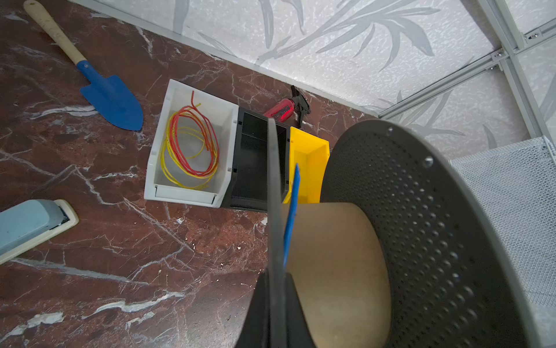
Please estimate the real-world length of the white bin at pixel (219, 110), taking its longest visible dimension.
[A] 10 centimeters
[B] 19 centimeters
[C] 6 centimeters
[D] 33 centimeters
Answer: B
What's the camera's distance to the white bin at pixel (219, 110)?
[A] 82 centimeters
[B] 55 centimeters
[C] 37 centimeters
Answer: C
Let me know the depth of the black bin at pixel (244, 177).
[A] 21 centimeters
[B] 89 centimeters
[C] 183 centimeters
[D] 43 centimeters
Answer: D
